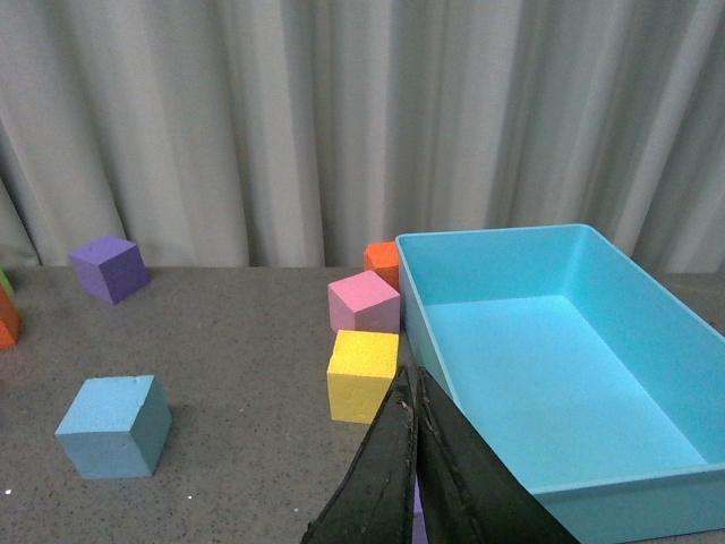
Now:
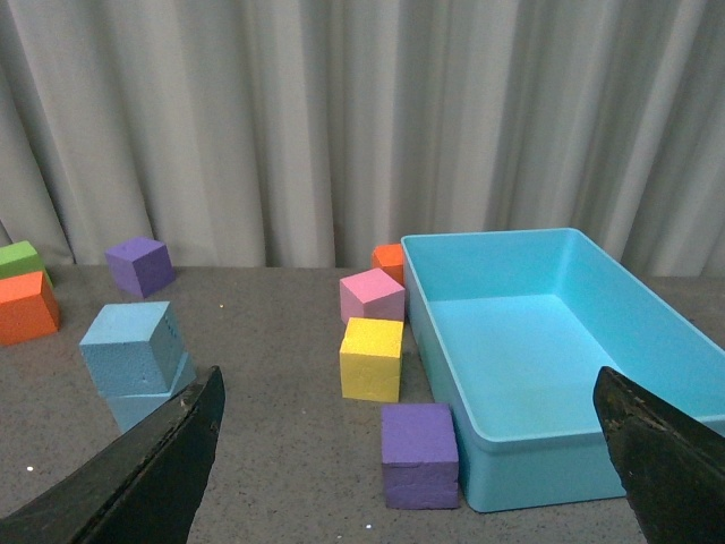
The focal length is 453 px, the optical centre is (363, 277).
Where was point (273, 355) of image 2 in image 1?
[255, 369]
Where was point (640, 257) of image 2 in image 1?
[652, 252]
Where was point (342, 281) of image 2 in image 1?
[331, 287]
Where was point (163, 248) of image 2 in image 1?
[134, 249]
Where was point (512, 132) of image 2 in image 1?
[517, 117]
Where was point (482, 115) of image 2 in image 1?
[483, 98]
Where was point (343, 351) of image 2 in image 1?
[331, 371]
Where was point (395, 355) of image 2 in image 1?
[390, 375]
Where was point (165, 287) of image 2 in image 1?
[138, 291]
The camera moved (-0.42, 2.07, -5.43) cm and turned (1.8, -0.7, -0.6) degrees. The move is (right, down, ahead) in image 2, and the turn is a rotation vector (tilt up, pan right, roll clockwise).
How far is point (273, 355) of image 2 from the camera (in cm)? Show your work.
Same point in image 1: (255, 369)
Lens distortion: small
Without the rotation = (255, 369) rotated by (-1.8, 0.7, 0.6) degrees = (259, 383)
Parallax in y = 383 - 355 = 28 px
Pixels from centre = 383 - 277 = 106 px
Depth = (focal length · move down - pixels from centre · move ahead) / parallax = (453 · 2.07 - 106 · (-5.43)) / 28 = (937.71 - (-575.58)) / 28 = 1513.29 / 28 = 54.0 cm
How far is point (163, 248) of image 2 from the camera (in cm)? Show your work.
Same point in image 1: (134, 249)
Lens distortion: small
Without the rotation = (134, 249) rotated by (-1.8, 0.7, 0.6) degrees = (141, 261)
Parallax in x = 141 - 163 = -22 px
Pixels from centre = 141 - 363 = -222 px
Depth = (focal length · move right - pixels from centre · move ahead) / parallax = (453 · (-0.42) - (-222) · (-5.43)) / (-22) = (-190.26 - 1205.46) / (-22) = -1395.72 / (-22) = 63.4 cm
